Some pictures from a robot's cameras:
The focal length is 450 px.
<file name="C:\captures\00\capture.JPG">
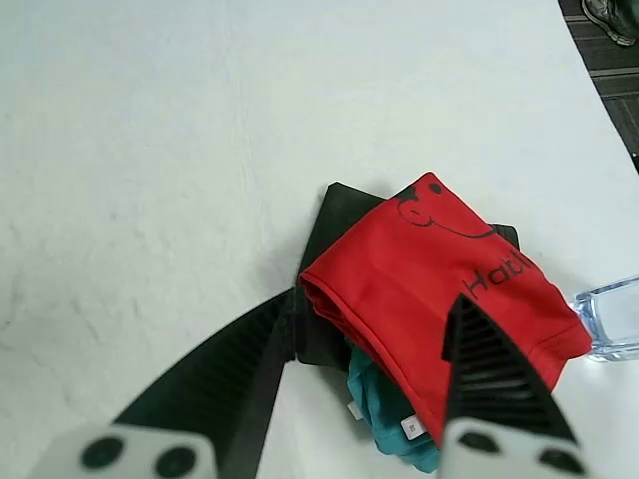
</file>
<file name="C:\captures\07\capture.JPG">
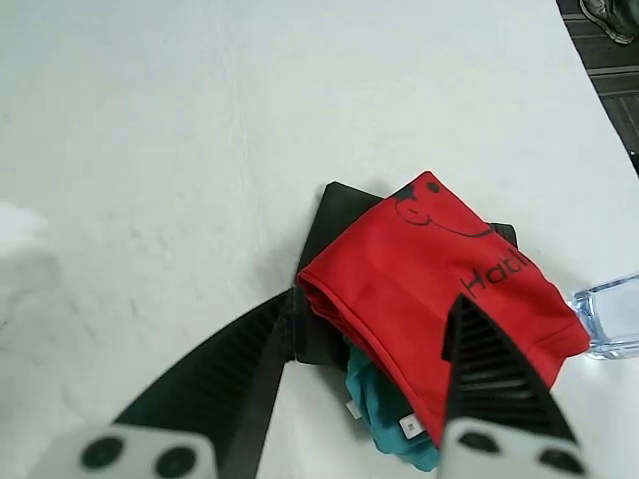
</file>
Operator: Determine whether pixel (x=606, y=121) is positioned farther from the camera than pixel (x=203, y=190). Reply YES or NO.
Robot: YES
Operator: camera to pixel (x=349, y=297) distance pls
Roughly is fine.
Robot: approximately 11 inches
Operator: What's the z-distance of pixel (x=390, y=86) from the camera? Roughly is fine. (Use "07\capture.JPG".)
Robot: approximately 17 inches
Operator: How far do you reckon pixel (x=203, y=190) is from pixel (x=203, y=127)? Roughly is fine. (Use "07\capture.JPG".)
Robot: approximately 2 inches
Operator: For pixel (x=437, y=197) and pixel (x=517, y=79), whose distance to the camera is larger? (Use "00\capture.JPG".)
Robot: pixel (x=517, y=79)
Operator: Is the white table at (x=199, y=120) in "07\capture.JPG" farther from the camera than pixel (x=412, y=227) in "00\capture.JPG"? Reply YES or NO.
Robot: YES
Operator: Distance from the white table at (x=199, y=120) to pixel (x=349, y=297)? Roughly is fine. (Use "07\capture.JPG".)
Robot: approximately 8 inches
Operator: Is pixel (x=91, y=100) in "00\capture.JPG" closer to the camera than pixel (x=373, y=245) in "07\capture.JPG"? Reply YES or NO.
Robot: NO
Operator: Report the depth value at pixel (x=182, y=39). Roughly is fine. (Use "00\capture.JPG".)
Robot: approximately 16 inches
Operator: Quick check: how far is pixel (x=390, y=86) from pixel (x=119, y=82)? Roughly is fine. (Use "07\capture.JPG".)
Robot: approximately 9 inches
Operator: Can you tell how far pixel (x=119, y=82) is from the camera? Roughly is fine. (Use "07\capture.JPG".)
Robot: approximately 15 inches
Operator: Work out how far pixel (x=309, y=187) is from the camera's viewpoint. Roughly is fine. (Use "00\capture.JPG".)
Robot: approximately 15 inches
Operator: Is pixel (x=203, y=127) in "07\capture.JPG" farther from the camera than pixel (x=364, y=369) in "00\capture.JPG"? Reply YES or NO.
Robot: YES
